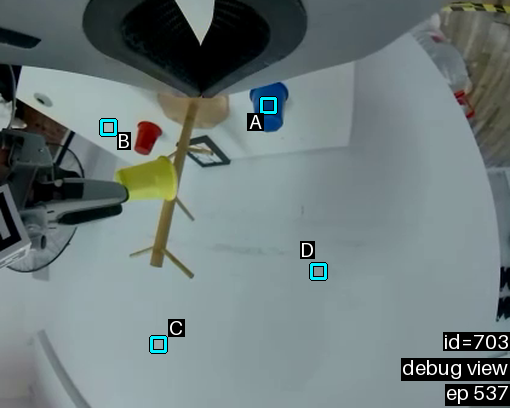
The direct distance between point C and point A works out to 30 inches.
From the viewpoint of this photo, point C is 19 inches away.
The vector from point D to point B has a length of 28 inches.
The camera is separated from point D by 17 inches.
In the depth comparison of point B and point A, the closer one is point A.
